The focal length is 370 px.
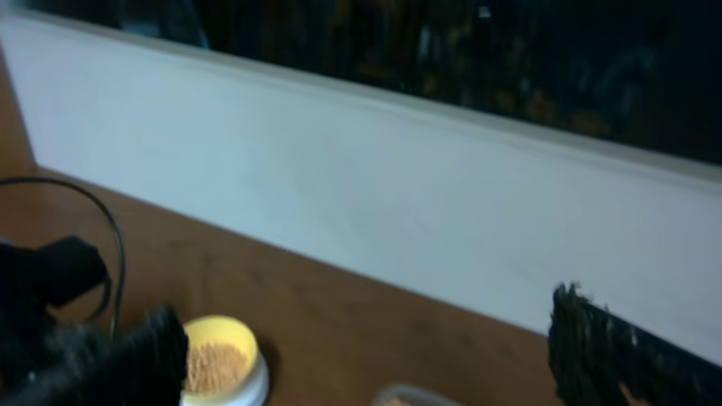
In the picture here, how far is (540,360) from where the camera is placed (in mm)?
654

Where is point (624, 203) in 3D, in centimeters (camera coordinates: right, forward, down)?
(43.2, 58.8, 0.4)

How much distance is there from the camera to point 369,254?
30.58 inches

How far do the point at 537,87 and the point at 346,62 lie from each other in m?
0.33

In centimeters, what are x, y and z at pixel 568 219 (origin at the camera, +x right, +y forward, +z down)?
(36.2, 62.6, 3.1)

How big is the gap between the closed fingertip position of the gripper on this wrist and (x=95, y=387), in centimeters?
5.6

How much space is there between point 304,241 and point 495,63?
515 mm

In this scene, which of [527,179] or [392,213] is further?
[392,213]

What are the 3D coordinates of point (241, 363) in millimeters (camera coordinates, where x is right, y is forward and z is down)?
(-163, 512, 229)

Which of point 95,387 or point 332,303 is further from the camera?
point 332,303

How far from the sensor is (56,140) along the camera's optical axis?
2.927ft

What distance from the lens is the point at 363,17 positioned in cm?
63.5

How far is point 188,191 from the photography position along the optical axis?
842mm

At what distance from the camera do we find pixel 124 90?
76.7cm

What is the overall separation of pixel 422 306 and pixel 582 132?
16.84 inches

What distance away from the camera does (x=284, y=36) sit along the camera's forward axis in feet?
2.26

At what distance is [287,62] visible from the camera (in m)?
0.71

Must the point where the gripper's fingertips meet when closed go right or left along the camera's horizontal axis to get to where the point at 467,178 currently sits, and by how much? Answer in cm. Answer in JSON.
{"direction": "right", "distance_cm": 19.3}

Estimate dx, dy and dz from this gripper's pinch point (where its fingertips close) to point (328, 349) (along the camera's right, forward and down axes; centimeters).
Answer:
(-4.8, 52.0, 21.4)

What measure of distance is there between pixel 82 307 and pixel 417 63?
2.339ft

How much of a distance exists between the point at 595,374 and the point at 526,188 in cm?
60.3

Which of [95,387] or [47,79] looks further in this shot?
[47,79]

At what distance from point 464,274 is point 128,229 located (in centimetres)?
73.5

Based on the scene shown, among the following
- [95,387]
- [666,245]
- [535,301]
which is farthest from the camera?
[535,301]

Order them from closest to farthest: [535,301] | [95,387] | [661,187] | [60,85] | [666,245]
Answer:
[95,387] < [661,187] < [666,245] < [535,301] < [60,85]

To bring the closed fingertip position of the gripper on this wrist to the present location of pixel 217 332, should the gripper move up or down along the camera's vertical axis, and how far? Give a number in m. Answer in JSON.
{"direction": "down", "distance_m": 0.156}

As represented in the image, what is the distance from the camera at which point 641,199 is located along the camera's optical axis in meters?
0.58
